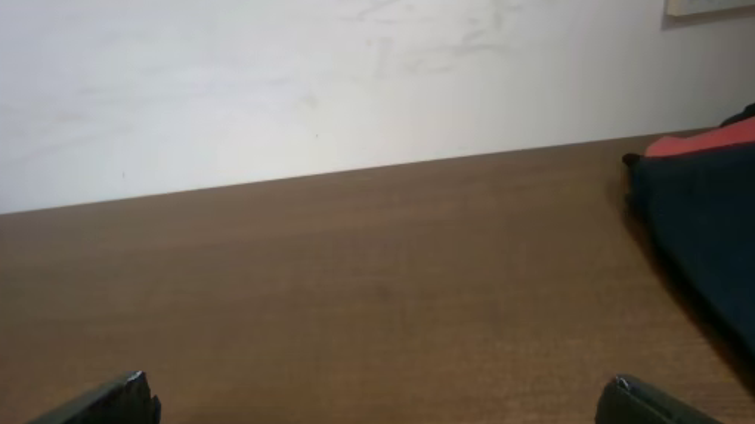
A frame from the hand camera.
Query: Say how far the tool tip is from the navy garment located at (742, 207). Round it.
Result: 16 in
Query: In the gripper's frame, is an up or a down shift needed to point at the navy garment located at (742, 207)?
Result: down
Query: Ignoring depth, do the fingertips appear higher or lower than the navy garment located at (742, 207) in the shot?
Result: lower
